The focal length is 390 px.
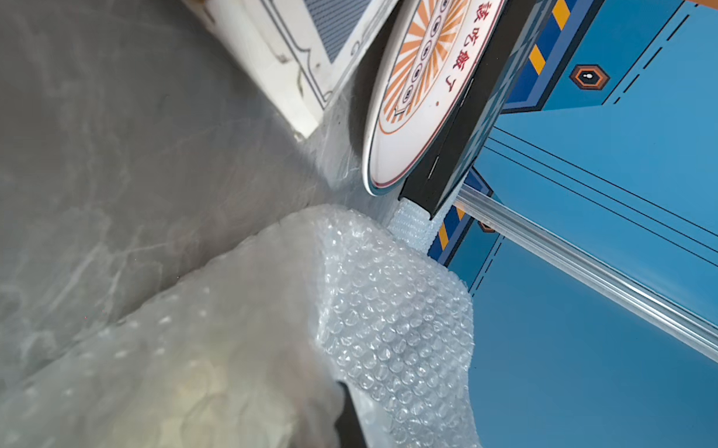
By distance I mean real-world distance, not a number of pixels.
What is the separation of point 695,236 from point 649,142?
0.20 metres

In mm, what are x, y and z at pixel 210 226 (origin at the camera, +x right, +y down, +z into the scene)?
(-52, 0, 132)

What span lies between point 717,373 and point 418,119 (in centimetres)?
93.4

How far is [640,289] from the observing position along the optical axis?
876 millimetres

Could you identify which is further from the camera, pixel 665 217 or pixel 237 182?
pixel 665 217

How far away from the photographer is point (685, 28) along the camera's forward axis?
1.382ft

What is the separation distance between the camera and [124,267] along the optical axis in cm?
10.7

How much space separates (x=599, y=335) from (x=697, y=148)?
46.7cm

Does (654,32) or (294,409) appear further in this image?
(654,32)

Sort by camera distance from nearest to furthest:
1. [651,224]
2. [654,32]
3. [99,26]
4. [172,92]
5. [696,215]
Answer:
[99,26] → [172,92] → [654,32] → [696,215] → [651,224]

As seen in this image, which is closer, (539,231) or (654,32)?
(654,32)

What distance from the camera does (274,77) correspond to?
90 mm

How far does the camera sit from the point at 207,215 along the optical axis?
12.7cm

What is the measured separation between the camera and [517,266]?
0.94m

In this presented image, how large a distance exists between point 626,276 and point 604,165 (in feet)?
1.11

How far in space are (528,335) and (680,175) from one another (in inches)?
16.77

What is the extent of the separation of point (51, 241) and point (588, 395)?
3.213 ft

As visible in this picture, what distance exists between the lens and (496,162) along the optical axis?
2.691 feet

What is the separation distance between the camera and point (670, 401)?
0.84m

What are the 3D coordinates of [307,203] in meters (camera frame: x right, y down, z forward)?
(-0.028, -0.010, 0.199)

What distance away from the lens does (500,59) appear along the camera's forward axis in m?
0.29

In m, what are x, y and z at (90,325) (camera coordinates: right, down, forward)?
(-0.075, 0.026, 0.107)

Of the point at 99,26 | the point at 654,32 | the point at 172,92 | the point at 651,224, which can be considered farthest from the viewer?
the point at 651,224
